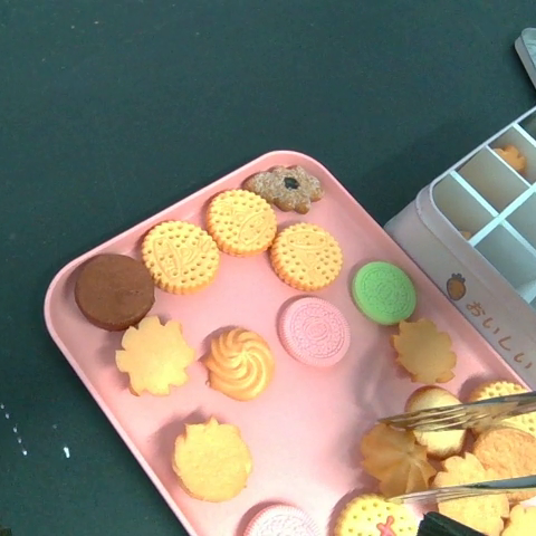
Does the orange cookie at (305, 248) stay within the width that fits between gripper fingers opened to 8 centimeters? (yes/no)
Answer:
Yes.
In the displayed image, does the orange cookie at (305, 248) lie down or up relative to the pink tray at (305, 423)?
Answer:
up
